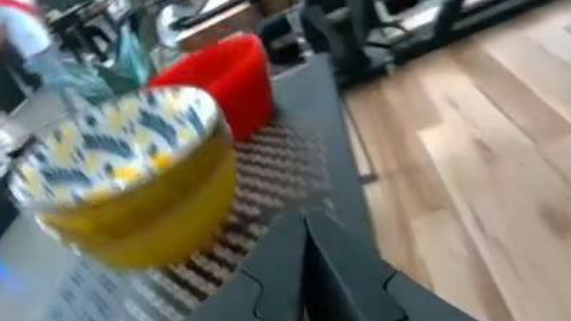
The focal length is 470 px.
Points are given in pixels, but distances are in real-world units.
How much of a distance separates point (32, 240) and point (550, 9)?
3.34 metres

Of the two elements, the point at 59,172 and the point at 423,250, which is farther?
the point at 423,250

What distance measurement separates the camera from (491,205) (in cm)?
43.6

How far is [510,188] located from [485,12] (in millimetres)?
433

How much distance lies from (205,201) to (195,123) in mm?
70

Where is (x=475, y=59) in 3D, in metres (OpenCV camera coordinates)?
(0.274, -0.146, 0.678)

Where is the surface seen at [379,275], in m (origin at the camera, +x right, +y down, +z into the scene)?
(0.015, 0.018, 0.074)

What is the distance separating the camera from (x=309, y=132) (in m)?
0.37

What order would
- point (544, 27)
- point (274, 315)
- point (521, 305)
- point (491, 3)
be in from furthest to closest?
1. point (491, 3)
2. point (544, 27)
3. point (521, 305)
4. point (274, 315)

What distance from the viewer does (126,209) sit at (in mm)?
235

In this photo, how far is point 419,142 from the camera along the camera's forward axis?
57.1 cm

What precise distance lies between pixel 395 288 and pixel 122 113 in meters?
0.31

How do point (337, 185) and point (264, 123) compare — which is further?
point (264, 123)

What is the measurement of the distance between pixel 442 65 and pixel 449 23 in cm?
9.3

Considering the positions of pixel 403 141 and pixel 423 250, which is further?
pixel 403 141

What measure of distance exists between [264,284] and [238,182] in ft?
0.95

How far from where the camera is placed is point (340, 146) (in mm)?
334

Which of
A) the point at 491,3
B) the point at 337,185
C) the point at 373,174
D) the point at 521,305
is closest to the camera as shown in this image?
the point at 337,185

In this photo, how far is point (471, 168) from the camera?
0.49 meters

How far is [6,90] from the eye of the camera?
13.046 ft

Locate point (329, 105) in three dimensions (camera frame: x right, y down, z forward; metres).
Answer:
(0.036, -0.047, 0.393)

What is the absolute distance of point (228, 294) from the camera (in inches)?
2.62

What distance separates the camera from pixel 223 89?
0.40 m
